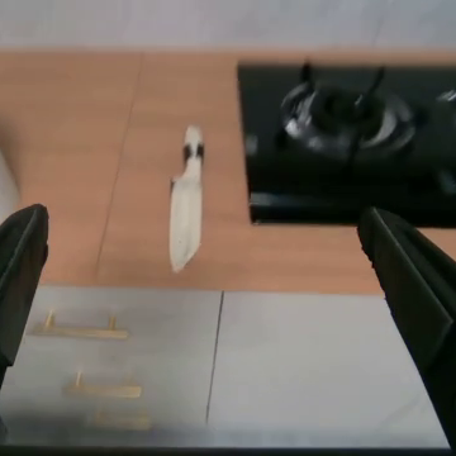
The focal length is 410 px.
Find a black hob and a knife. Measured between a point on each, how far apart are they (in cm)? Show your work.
Black hob: at (405, 139), depth ≈ 64.9 cm
Knife: at (186, 202), depth ≈ 56.0 cm
Offset across the image ≈ 36.5 cm
Depth offset = 64.9 − 56.0 = 8.9 cm
Distance = √(offset across the image² + depth offset²) = √(36.5² + 8.9²) = 37.6 cm
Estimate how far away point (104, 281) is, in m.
0.497
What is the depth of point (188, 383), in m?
0.841
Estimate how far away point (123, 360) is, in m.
0.753
